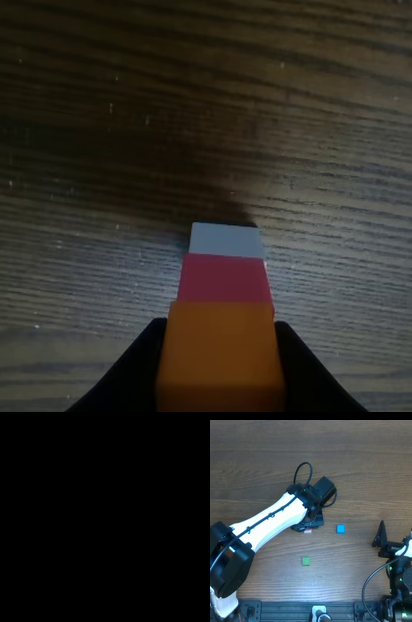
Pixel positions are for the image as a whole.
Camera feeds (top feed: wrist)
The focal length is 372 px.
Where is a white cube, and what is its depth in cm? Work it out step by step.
Pixel: (226, 240)
Opposite edges: (190, 237), (261, 243)
Size in the image = sqrt((261 - 190)^2 + (243 - 237)^2) = 71 px
Physical size ≈ 2.5 cm
Depth = focal length * physical size / size in the image = 372 * 2.5 / 71 = 13.1 cm
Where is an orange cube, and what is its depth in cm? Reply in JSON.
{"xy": [221, 341], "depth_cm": 8.2}
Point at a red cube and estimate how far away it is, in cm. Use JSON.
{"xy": [224, 278], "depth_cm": 10.6}
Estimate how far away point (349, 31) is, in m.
0.121
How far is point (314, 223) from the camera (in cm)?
14.5
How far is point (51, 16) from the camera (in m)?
0.118
